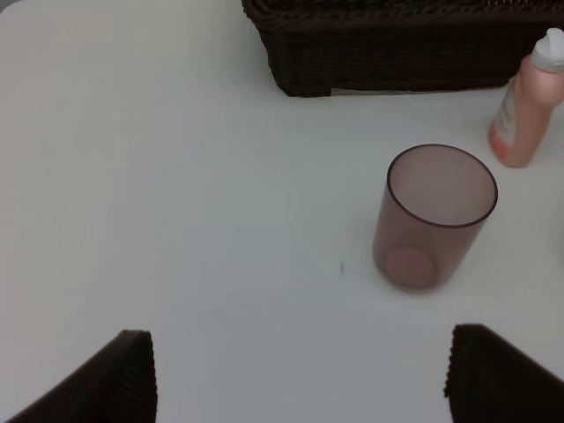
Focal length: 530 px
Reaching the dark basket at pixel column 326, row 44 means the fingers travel 3 centimeters to the right, 3 centimeters up and 39 centimeters forward.
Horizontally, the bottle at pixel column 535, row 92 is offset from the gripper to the right.
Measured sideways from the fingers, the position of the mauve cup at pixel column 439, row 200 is 11 centimeters to the right.
